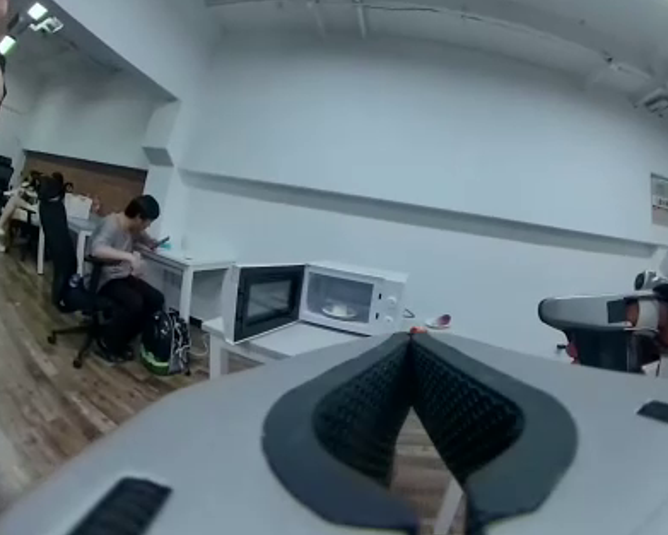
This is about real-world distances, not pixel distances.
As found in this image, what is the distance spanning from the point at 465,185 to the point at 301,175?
1.331m

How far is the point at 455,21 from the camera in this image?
4.475ft

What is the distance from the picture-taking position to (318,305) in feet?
4.058

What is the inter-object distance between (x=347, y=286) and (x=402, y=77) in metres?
1.832

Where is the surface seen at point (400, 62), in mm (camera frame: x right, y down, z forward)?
(499, -1797, 1765)

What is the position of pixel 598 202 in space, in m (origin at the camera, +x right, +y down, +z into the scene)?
(2.235, -0.453, 1.418)

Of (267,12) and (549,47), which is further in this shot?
(267,12)

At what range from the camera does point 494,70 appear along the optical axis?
1.547 meters

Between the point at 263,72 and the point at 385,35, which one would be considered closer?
the point at 385,35

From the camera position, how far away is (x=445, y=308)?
197.4 centimetres

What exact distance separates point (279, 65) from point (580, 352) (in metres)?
2.840

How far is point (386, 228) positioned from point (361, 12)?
186.3 centimetres

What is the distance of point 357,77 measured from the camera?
1.875 m

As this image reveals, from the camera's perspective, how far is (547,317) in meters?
0.180

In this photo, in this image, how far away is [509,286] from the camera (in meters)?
1.812

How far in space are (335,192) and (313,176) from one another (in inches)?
9.04

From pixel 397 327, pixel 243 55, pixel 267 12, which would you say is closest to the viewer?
pixel 397 327

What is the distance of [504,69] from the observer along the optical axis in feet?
4.975

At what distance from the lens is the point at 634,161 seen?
124.0 centimetres

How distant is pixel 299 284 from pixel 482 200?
1.510 m

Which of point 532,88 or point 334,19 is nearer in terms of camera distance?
point 532,88

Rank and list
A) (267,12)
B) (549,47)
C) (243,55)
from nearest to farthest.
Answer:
(549,47) < (267,12) < (243,55)

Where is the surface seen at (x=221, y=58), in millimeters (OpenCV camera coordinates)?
(-1346, -2084, 2205)
